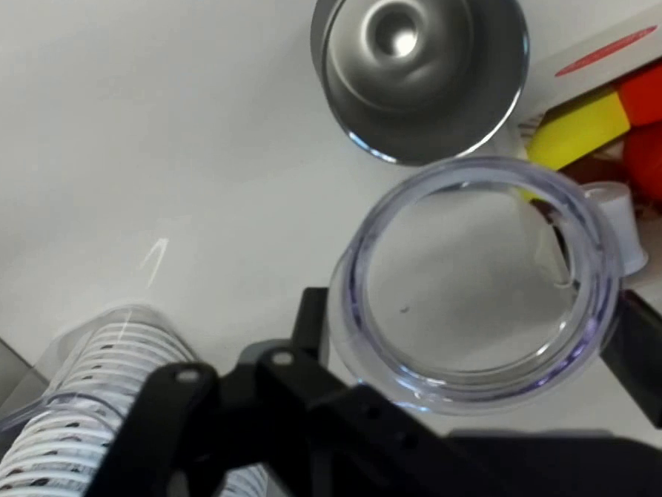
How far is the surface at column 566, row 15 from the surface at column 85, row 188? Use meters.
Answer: Around 0.297 m
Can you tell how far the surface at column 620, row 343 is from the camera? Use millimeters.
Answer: Around 144 mm
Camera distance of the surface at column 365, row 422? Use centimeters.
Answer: Around 8.9 cm
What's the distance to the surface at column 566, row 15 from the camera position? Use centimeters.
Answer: Around 29.4 cm
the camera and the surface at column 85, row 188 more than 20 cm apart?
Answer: Yes
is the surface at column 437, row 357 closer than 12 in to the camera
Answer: No
